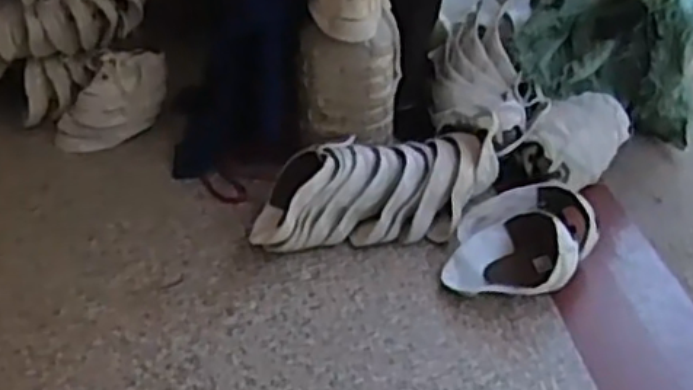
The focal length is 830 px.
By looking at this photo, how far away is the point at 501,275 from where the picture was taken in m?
1.346

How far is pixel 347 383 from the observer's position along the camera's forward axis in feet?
3.878

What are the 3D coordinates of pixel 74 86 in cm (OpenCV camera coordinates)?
(-59.7, -23.9, 180.6)

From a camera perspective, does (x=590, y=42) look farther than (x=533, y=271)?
Yes

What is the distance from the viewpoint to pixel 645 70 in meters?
1.781

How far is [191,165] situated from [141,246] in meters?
0.251

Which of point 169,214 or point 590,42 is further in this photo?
point 590,42

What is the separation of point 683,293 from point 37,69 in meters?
1.340

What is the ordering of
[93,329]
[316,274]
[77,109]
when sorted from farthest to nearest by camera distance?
[77,109]
[316,274]
[93,329]

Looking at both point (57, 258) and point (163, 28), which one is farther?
point (163, 28)

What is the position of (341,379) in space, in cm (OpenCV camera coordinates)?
(-0.8, 25.4, 118.9)

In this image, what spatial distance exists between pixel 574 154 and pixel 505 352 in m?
0.487

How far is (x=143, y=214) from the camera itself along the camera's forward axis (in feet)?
4.954

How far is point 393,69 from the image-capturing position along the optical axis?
155.2cm

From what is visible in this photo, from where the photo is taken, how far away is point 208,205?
1.531 metres

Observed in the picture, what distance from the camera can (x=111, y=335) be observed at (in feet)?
4.052

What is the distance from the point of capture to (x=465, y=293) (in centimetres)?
133.6

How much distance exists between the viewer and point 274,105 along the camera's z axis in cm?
157.6

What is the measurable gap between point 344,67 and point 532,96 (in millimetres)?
461

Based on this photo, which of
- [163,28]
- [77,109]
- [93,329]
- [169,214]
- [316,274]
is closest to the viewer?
[93,329]

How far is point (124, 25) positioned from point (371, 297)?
0.936 metres

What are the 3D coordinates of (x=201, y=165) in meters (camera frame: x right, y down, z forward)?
(-0.283, -0.060, 1.620)

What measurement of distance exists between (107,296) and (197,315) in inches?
5.82
